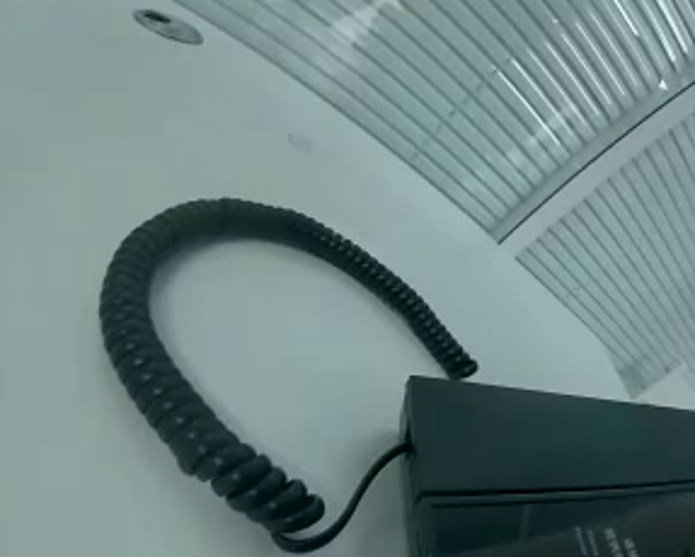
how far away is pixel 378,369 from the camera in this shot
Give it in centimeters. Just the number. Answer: 16.8
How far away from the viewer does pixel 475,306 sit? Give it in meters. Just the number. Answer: 0.296
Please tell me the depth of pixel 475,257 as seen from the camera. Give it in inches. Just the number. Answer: 15.3
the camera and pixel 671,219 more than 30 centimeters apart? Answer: yes
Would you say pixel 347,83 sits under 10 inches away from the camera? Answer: no
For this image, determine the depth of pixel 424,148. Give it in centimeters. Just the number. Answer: 49.1
